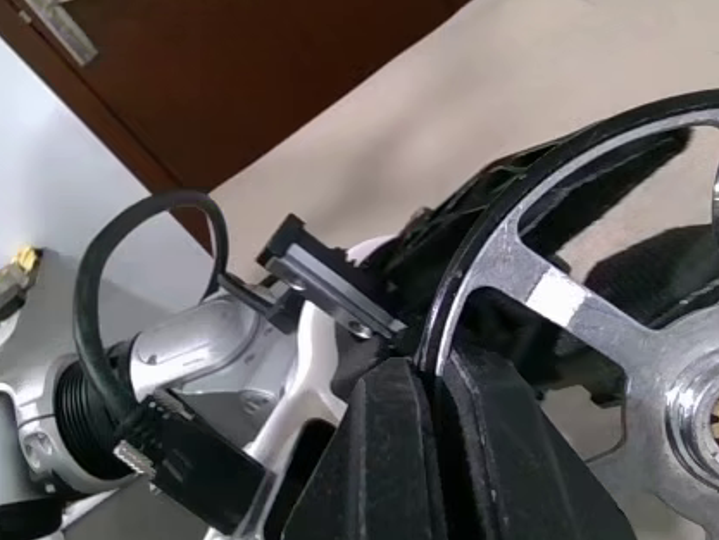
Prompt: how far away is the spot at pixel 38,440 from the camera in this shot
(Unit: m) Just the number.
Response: 0.266

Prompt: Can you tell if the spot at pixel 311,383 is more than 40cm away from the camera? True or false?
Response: false

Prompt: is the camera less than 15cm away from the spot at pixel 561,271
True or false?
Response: true

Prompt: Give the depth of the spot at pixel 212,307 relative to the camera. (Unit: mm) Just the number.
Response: 250

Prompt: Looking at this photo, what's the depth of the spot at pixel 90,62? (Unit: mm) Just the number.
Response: 1239

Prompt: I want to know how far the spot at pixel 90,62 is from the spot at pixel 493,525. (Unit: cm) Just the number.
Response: 133.7

